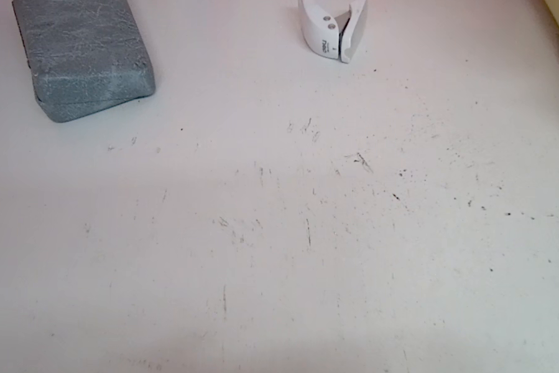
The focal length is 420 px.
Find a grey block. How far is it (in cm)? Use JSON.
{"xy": [86, 50], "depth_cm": 25.8}
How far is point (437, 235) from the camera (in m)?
0.213
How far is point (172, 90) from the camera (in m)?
0.282
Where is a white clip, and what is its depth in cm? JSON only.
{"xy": [331, 34], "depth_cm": 29.0}
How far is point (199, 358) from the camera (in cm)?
17.4
